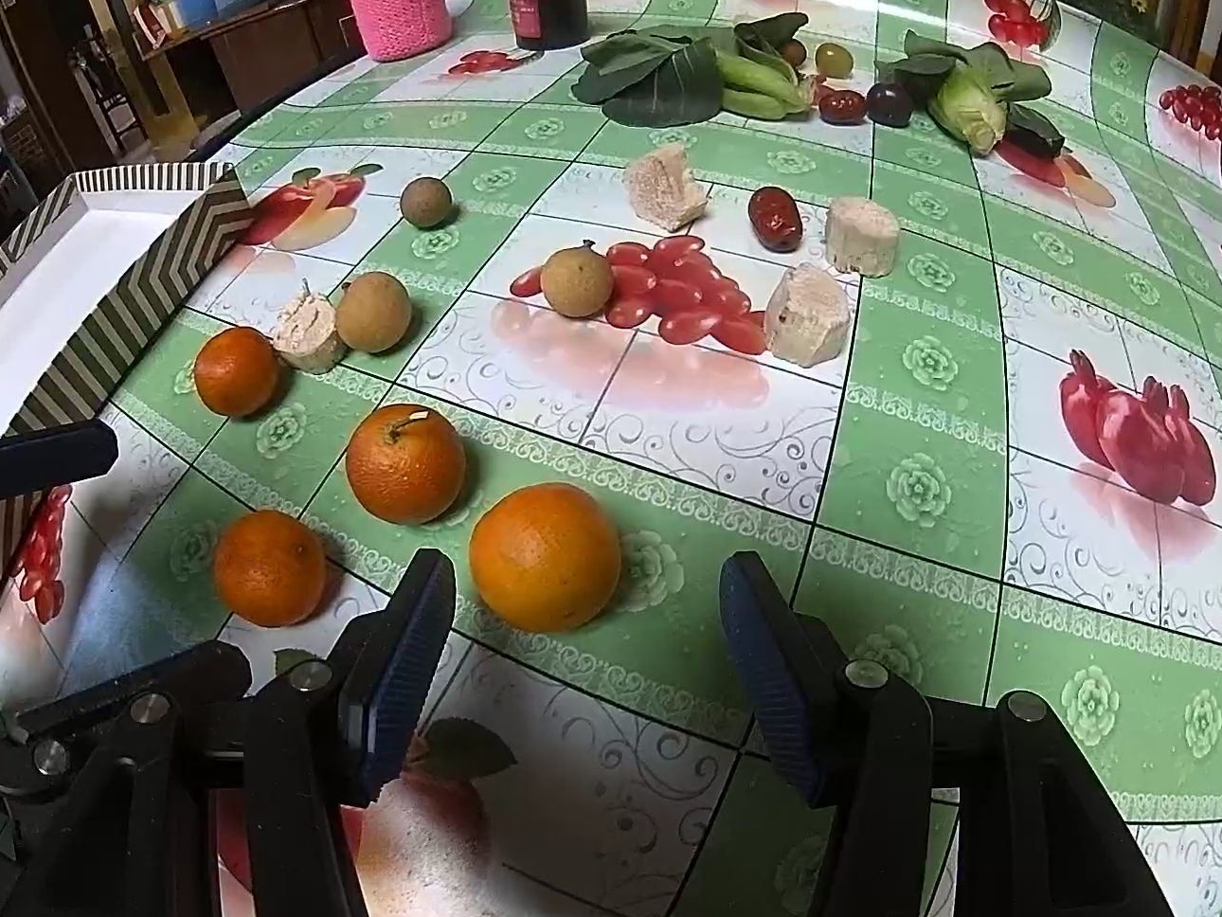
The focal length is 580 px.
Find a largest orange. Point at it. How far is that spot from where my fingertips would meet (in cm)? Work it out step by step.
Where the fingertips would meet: at (589, 572), depth: about 12.9 cm
Largest orange: at (546, 552), depth: about 11.3 cm
Forward = object depth - fingertip depth = 11.3 - 12.9 = -1.6 cm
Right of the fingertips: about -0.9 cm
Down from the fingertips: about -0.9 cm
Total distance = sqrt(forward^2 + right^2 + down^2) = sqrt((-1.6)^2 + (-0.9)^2 + (-0.9)^2) = 2.0 cm
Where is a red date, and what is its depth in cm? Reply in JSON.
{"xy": [771, 210], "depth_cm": 19.6}
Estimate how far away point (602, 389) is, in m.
0.17
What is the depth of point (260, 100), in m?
1.30
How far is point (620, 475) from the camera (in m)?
0.16
